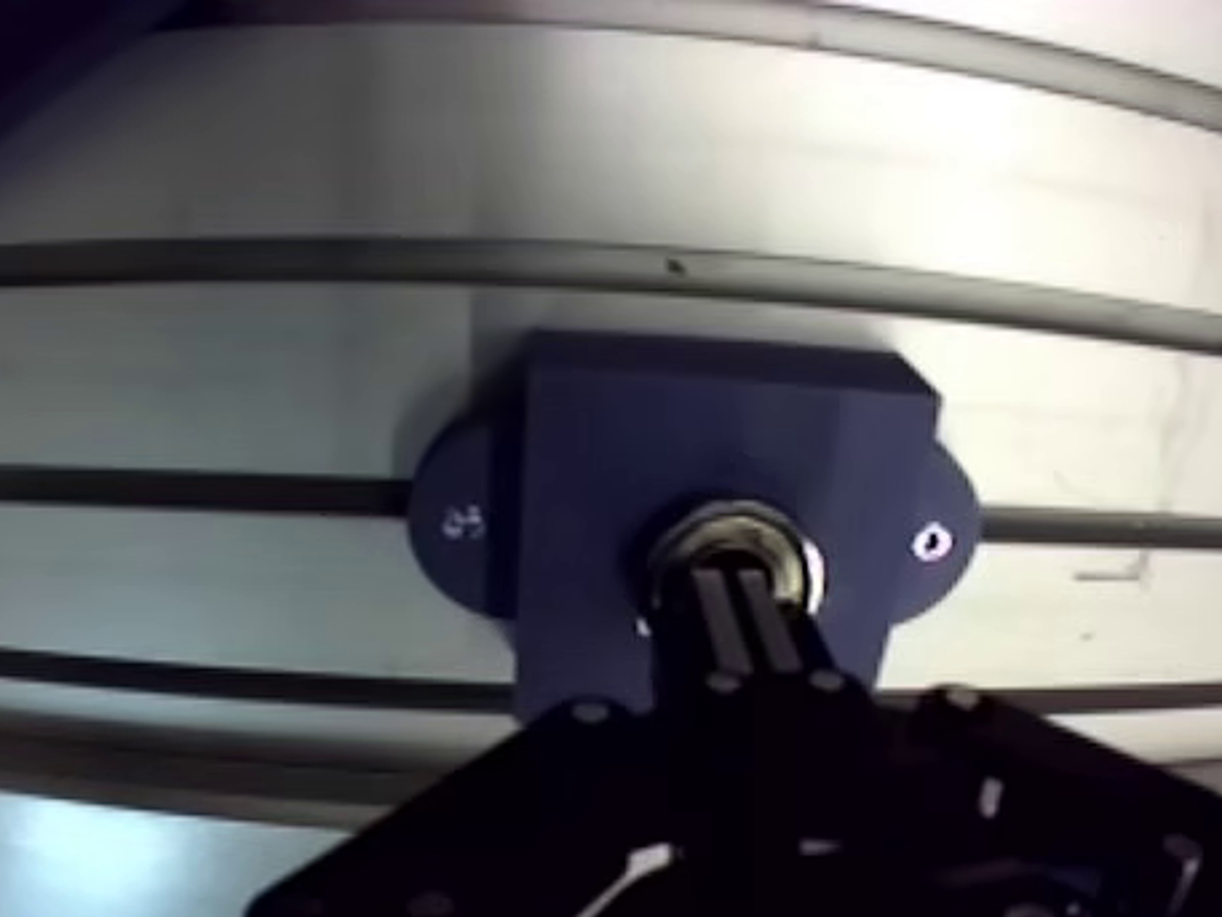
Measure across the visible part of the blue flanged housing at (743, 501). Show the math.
Physical size ~ 11.5 cm
Edges: (411, 538), (967, 477)
Apparent size = sqrt((967 - 411)**2 + (538 - 477)**2) = 559 px
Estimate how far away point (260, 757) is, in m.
0.243
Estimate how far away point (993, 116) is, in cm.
17.5
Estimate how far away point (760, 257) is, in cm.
19.5
